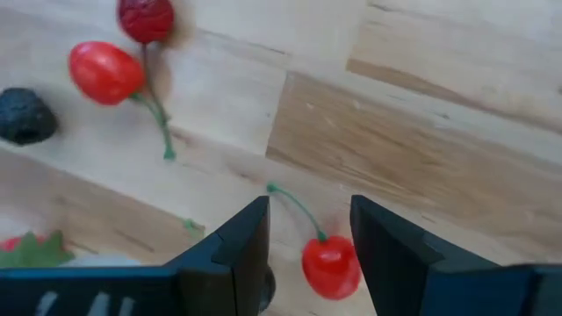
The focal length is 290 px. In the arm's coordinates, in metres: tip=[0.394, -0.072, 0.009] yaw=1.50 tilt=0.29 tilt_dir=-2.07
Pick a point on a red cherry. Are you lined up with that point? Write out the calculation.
Red cherry: pixel (330, 262)
Spot straight below the gripper: (318, 195)
Error right in the image ≈ 0.008 m
Error up in the image ≈ -0.026 m
Image right, in the arm's axes = (cos(yaw), sin(yaw)) = (cos(1.50), sin(1.50)) = (0.071, 0.997)
Image up, in the arm's axes = (-sin(yaw), cos(yaw)) = (-0.997, 0.071)
Move = error right * image right + error up * image up = 0.008 * (0.071, 0.997) + (-0.026) * (-0.997, 0.071) = (0.026, 0.006) m
Target = tip + move = (0.394, -0.072) + (0.026, 0.006) = (0.420, -0.066) m
Length of the move = sqrt(0.026^2 + 0.006^2) = 0.027 m
Lined up (within 0.02 m)? 0.027 >= 0.02, so no
